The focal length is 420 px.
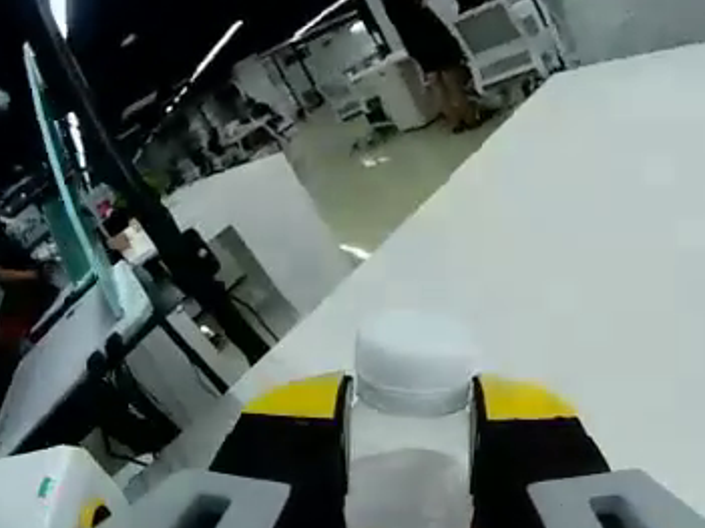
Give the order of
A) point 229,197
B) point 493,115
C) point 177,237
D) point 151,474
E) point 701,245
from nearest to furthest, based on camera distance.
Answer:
point 701,245 < point 151,474 < point 177,237 < point 229,197 < point 493,115

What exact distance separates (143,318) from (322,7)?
17.994 feet

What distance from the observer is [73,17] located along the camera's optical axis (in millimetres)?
2653

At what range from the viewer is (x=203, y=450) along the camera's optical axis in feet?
1.255

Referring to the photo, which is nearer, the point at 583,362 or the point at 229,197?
the point at 583,362

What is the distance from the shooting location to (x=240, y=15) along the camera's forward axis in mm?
4323

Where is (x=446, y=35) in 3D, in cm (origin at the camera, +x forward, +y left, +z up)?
(278.6, -68.6, 170.7)

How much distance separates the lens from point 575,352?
261mm

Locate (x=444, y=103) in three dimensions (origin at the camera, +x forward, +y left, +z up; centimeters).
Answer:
(325.4, -75.3, 131.8)

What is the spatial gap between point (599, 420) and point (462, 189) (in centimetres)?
40.9

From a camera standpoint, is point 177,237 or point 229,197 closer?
point 177,237

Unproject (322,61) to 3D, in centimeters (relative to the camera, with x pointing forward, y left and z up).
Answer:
(457.3, 40.1, 235.6)

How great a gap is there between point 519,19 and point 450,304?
101.91 inches

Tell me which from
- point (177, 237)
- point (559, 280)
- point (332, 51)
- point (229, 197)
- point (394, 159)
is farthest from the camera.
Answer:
point (332, 51)

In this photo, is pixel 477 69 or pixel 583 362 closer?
pixel 583 362

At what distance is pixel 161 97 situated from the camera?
14.772 feet

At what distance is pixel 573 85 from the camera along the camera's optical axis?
68.1 centimetres

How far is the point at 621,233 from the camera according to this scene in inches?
12.47

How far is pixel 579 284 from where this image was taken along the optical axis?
30.7 cm

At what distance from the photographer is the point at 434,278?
434mm

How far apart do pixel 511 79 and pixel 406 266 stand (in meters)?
2.569

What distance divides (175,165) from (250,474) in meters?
5.123

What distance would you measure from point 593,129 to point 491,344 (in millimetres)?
377
